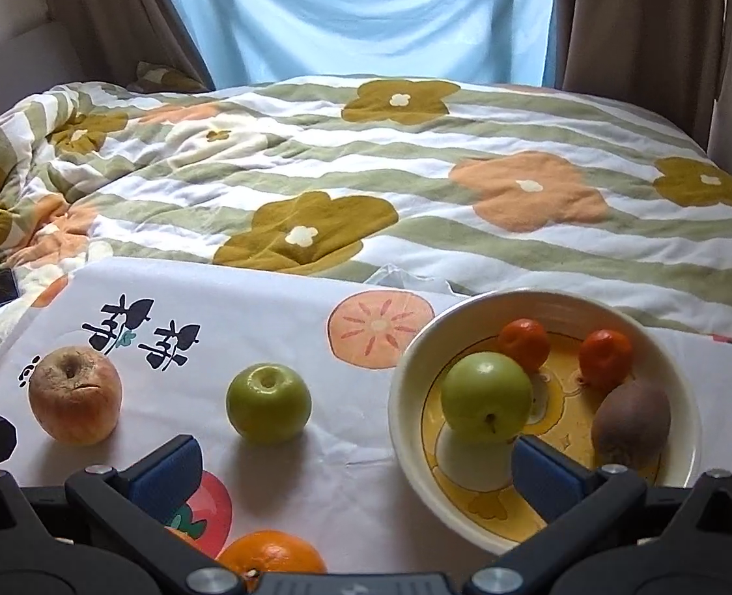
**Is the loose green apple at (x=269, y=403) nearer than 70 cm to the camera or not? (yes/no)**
Yes

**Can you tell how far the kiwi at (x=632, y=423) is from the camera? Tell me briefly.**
25.0 cm.

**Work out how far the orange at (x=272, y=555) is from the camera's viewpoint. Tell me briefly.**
I'd estimate 20.7 cm.

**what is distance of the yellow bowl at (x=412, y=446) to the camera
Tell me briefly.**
27.5 cm or so.

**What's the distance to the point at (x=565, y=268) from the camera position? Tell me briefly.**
68.5 cm, roughly.

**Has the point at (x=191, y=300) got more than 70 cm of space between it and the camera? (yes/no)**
No

